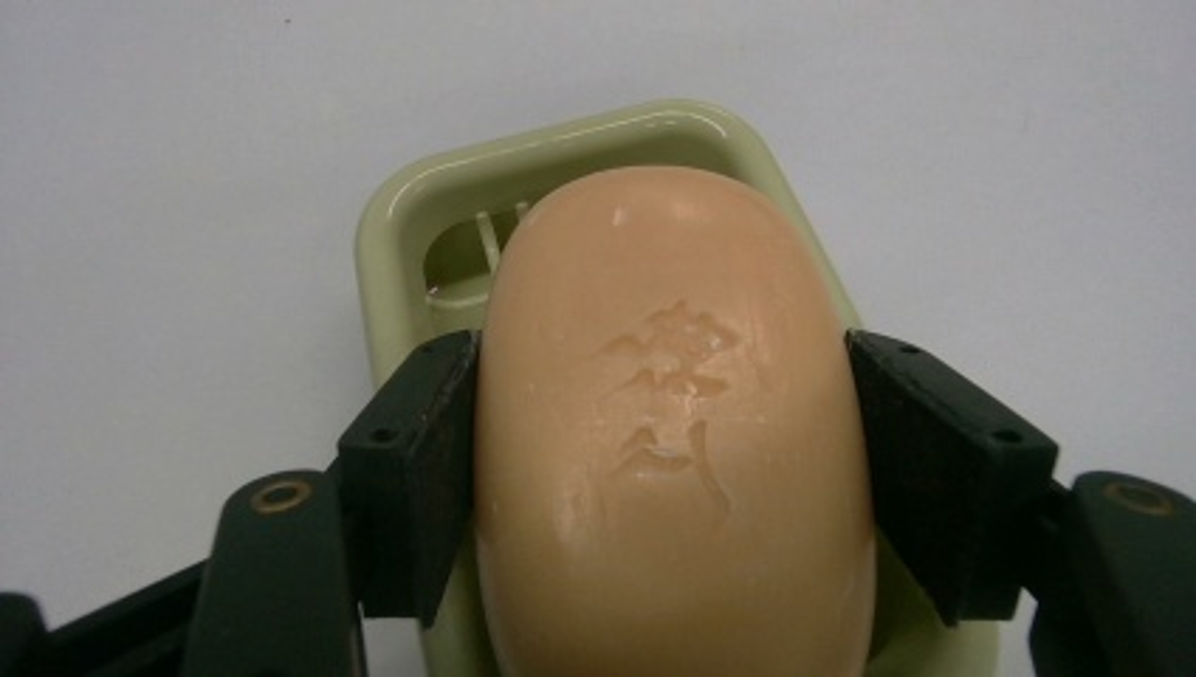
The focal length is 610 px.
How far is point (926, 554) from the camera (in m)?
0.08
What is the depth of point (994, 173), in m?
0.16
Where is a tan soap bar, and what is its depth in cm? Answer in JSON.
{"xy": [678, 543], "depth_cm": 7.1}
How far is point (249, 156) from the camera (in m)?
0.17
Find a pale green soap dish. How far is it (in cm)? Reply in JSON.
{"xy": [447, 207], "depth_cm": 12.7}
